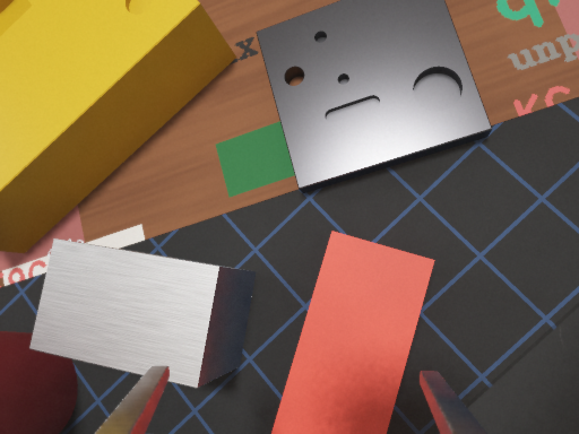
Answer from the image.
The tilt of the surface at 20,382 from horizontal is 83 degrees.
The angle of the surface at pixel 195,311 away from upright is 90 degrees.
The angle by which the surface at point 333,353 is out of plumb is 90 degrees.
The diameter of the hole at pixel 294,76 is 1 centimetre.
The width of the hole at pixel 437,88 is 2 centimetres.
